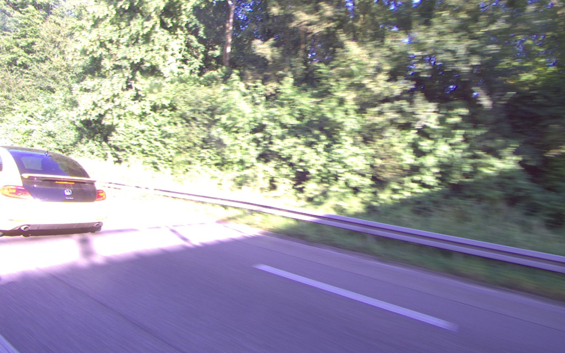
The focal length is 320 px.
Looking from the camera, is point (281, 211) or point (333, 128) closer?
point (281, 211)

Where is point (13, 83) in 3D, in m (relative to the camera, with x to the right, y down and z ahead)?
(-24.80, -8.25, 30.29)

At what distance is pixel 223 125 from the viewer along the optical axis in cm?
1518

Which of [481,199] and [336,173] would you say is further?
[336,173]

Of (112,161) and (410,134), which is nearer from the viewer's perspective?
(410,134)

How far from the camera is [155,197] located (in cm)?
1241

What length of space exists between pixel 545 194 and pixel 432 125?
372 cm

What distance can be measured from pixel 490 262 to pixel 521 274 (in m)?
0.60

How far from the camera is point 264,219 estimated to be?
31.9 ft

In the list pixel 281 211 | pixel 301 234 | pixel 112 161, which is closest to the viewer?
pixel 301 234

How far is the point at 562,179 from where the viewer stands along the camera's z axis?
31.2 ft

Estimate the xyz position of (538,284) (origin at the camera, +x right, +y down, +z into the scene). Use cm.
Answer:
(490, 200, 593)

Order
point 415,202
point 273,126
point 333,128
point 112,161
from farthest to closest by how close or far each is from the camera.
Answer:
point 112,161, point 273,126, point 333,128, point 415,202

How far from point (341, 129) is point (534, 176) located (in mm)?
6720

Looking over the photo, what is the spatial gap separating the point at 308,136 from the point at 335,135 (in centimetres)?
107

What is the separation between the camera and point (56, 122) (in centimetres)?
2378

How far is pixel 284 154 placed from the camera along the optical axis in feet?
43.2

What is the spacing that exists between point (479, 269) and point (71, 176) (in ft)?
25.5

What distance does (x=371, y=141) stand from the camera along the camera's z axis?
11.6 m

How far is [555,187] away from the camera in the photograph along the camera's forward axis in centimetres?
996

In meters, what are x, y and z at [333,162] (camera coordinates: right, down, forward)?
(2.01, -0.54, 12.51)

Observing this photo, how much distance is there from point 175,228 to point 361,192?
6.31 metres

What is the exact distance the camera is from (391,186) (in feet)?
35.5
